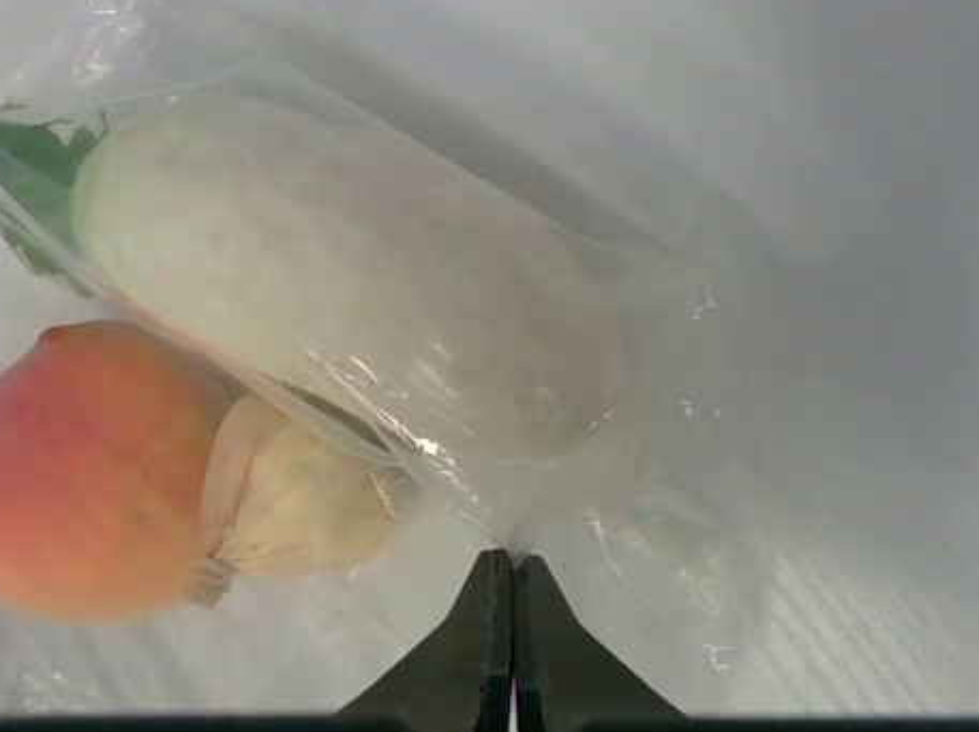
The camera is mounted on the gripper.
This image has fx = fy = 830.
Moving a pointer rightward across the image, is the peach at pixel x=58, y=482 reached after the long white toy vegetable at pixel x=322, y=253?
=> no
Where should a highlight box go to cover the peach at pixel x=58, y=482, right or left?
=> left
